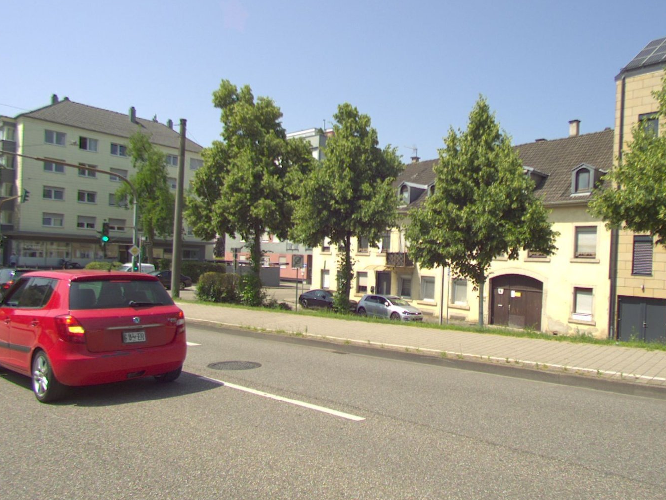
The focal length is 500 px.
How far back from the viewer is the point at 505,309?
26.6m

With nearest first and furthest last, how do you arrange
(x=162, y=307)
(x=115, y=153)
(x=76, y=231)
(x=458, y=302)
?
(x=162, y=307) < (x=458, y=302) < (x=76, y=231) < (x=115, y=153)

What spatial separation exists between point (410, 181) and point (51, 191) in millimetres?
39895

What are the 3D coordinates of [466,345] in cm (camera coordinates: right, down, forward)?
(273, 190, 993)

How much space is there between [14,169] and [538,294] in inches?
2115

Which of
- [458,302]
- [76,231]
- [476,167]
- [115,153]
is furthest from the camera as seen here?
[115,153]

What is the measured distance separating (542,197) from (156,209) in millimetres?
43088

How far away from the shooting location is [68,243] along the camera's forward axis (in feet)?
183

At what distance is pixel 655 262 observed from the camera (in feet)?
68.6

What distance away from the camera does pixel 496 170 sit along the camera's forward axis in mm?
15343

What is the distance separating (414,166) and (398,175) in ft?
60.2

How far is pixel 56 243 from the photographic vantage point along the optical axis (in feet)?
180

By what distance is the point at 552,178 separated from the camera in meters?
26.7

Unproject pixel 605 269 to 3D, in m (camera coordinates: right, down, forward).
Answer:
(12.65, 0.88, 22.36)

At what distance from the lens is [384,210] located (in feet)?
65.6

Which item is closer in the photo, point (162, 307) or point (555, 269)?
point (162, 307)

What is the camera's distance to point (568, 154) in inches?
1109

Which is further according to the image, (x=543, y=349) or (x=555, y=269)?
(x=555, y=269)

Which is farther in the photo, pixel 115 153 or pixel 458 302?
pixel 115 153

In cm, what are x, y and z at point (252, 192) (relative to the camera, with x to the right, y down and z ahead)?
(-390, -271, 2460)

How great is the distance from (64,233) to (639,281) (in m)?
54.5

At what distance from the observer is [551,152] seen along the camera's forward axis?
2962 cm

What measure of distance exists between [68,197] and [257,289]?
38568 millimetres
